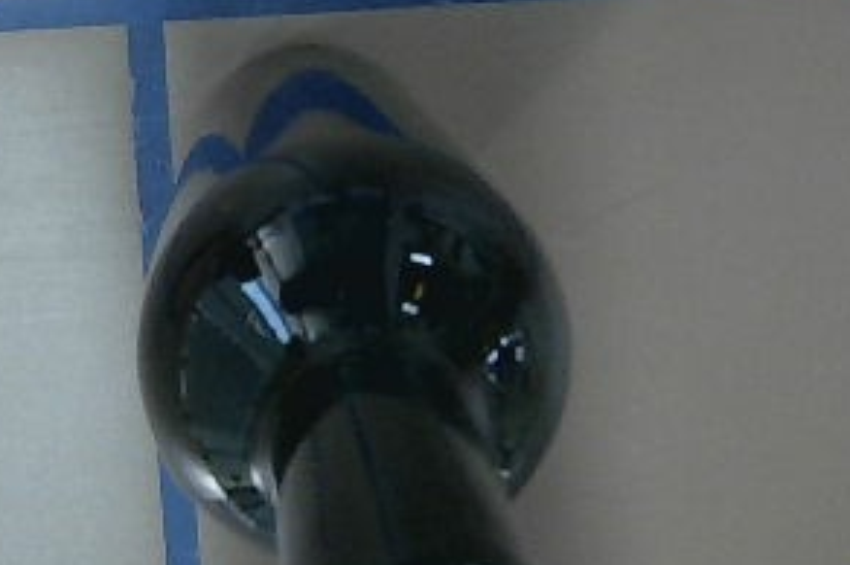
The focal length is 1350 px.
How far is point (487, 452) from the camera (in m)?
0.17
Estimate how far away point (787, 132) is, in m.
0.37
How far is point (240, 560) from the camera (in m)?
0.40
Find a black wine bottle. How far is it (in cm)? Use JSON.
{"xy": [356, 318], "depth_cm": 20.1}
